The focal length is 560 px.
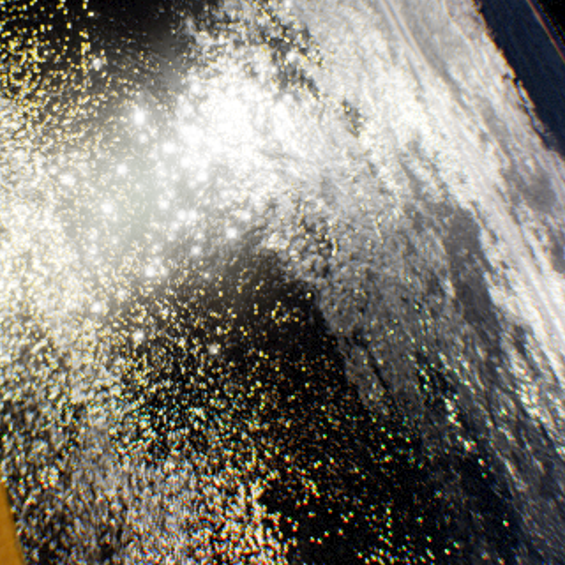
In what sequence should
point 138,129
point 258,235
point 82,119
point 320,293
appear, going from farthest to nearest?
point 320,293
point 258,235
point 138,129
point 82,119

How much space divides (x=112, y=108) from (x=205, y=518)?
7.35 feet

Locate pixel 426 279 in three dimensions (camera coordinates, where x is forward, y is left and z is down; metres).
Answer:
(5.11, -1.16, -0.07)

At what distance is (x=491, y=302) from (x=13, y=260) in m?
4.52

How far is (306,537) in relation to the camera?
338 cm

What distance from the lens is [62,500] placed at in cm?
246

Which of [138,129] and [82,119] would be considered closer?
[82,119]

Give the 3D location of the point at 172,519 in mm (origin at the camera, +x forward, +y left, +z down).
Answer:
(2821, 531, 1071)

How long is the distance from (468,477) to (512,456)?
2.29 feet

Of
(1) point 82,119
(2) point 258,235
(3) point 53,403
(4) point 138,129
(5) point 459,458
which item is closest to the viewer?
(3) point 53,403

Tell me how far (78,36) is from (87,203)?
45.0 inches

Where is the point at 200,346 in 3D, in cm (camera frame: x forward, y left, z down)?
(320, 46, 34)

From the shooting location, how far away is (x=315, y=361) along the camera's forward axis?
12.6ft

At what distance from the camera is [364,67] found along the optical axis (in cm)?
563

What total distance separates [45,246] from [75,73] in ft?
3.71

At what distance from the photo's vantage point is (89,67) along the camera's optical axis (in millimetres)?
3136

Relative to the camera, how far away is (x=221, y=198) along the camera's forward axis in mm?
3645

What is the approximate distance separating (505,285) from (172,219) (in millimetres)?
3966

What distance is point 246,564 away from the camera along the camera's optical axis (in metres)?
3.06

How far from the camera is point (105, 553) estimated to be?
2.55 m

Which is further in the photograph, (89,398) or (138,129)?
(138,129)

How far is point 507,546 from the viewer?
4690 millimetres

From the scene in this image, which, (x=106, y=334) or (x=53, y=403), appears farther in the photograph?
(x=106, y=334)
